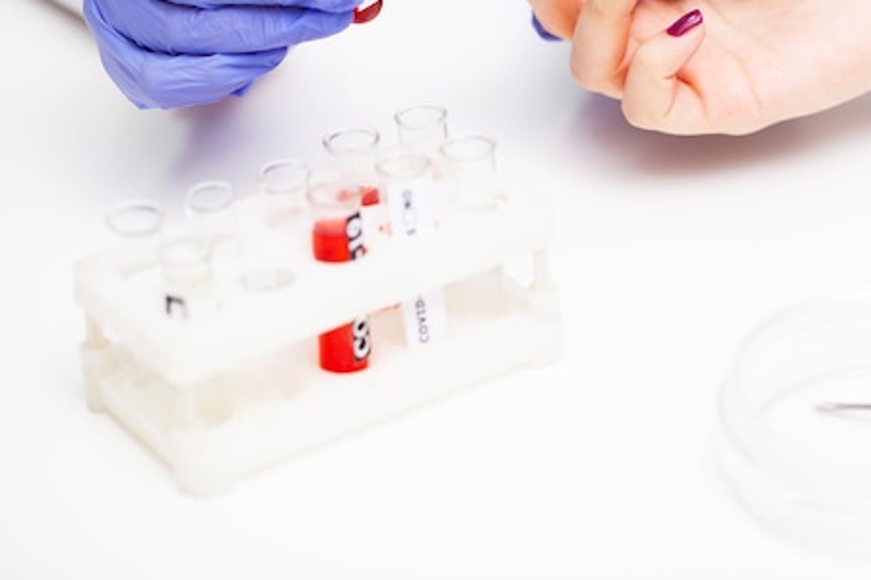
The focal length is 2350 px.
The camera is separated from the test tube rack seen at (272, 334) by 67.5cm.
